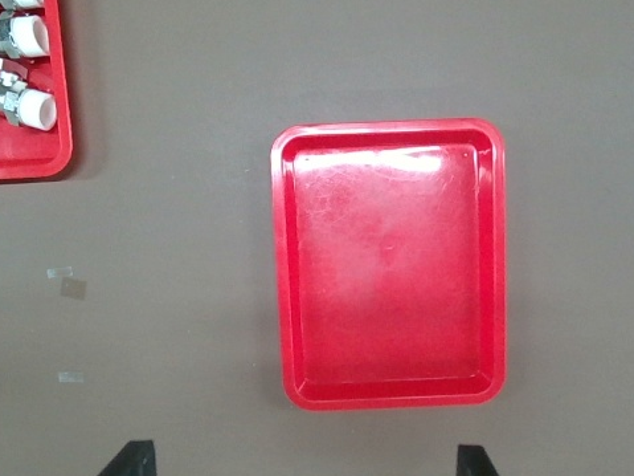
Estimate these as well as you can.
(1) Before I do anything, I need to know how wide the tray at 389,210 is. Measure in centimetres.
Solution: 26.2 centimeters
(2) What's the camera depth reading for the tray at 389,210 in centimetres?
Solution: Depth: 61.2 centimeters.
